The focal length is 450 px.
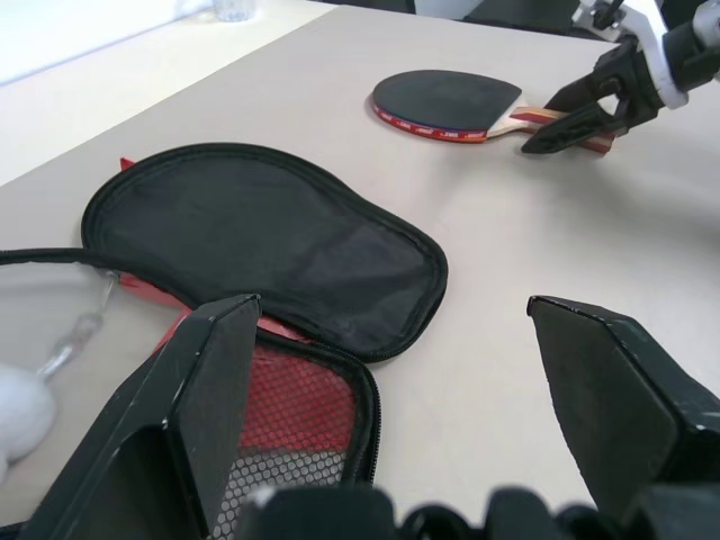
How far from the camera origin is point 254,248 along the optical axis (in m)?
0.293

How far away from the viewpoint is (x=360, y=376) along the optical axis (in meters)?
0.214

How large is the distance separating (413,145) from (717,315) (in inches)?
10.48

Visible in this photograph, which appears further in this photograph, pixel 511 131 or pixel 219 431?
pixel 511 131

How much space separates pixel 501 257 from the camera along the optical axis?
30.6cm

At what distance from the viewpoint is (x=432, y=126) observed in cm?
41.8

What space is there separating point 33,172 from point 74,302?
201 mm

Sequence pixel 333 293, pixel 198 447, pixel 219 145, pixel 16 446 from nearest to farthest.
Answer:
1. pixel 198 447
2. pixel 16 446
3. pixel 333 293
4. pixel 219 145

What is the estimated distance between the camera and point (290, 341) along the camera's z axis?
22.6 cm

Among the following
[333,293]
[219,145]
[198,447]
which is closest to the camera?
[198,447]

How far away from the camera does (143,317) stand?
253 mm

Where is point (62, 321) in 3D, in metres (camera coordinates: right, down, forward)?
(-0.170, 0.029, 0.250)

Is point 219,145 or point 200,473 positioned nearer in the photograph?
point 200,473

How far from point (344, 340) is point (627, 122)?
0.293 metres

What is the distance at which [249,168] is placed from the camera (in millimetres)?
354

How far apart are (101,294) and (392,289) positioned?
176 millimetres

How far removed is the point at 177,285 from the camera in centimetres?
25.7

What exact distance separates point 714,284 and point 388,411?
0.237m

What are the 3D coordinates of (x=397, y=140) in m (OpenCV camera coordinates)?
(0.036, -0.125, 0.422)

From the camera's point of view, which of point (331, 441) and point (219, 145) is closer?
point (331, 441)

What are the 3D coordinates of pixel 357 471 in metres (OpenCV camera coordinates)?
(-0.001, 0.084, 0.183)

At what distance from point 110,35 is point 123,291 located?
623 mm

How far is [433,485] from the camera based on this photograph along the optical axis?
194 mm
